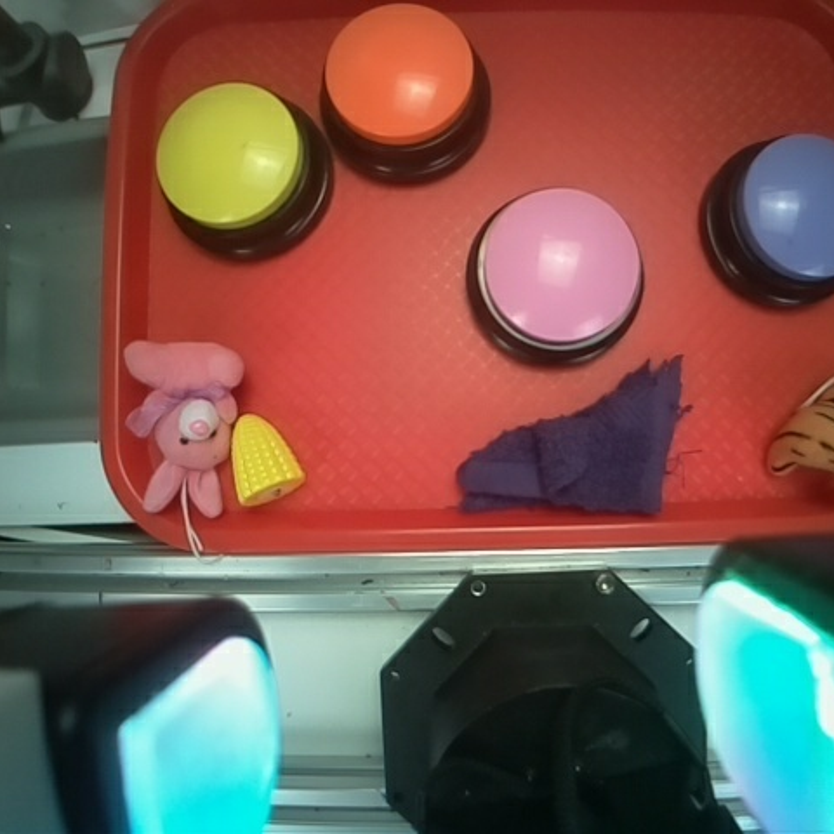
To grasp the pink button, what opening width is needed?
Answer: Approx. 7.6 centimetres.
